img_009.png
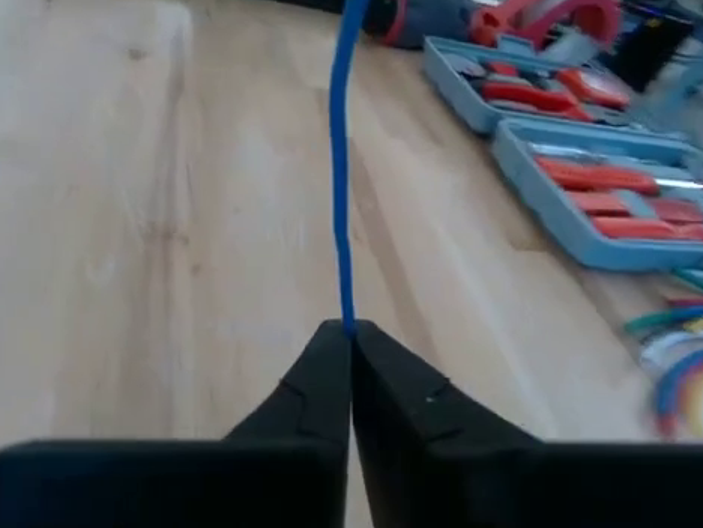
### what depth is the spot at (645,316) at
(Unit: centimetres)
I'd estimate 26.6 centimeters.

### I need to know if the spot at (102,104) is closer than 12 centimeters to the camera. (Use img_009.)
no

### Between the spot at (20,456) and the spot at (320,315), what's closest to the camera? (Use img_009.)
The spot at (20,456), it seems.

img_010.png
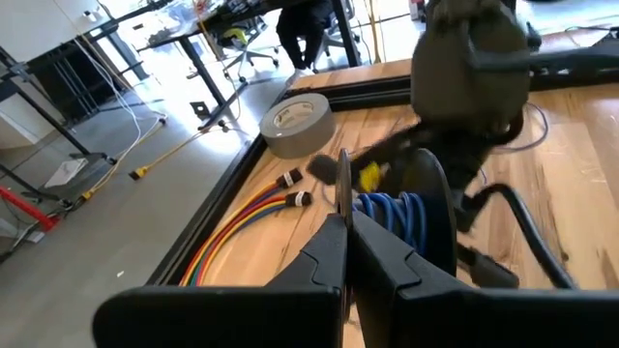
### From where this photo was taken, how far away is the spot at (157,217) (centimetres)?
It's about 202.2 centimeters away.

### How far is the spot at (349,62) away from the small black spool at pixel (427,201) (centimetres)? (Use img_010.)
It's about 235.7 centimeters.

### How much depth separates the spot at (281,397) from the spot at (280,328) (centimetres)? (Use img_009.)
Roughly 12.2 centimeters farther from the camera.

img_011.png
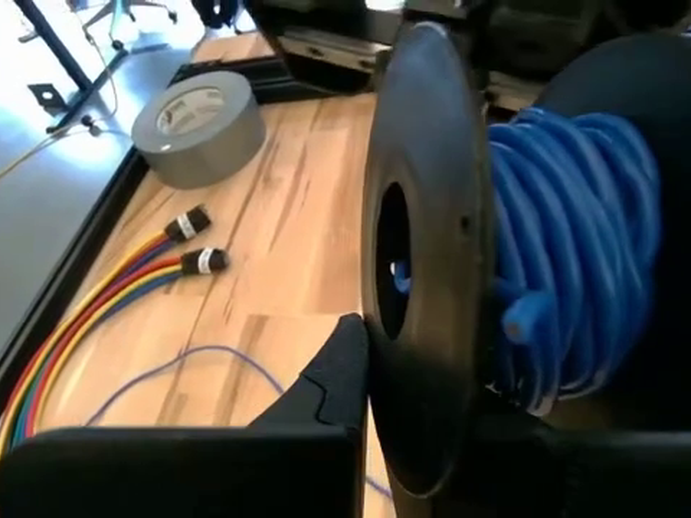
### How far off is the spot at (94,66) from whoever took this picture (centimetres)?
The spot at (94,66) sits about 277.4 centimeters away.

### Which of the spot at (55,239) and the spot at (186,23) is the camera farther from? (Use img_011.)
Probably the spot at (186,23).

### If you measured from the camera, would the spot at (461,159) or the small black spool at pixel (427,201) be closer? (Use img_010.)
Going with the small black spool at pixel (427,201).

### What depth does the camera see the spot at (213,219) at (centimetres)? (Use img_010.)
It's roughly 50.2 centimeters from the lens.

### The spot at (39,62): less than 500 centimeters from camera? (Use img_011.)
yes

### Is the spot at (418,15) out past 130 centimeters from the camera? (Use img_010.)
yes

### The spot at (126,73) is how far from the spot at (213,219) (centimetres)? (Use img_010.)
Close to 453.0 centimeters.

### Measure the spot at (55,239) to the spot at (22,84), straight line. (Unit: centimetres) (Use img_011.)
Looks like 187.9 centimeters.

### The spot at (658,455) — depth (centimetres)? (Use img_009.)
Its depth is about 3.7 centimeters.

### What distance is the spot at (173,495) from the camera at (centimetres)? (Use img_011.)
3.4 centimeters, roughly.

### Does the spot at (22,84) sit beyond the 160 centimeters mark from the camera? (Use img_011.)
yes

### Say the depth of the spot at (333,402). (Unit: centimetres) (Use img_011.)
It's roughly 6.5 centimeters from the lens.

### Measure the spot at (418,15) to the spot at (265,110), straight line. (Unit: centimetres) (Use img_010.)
Approximately 177.4 centimeters.

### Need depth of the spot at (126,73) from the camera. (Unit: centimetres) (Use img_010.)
Roughly 412.1 centimeters.

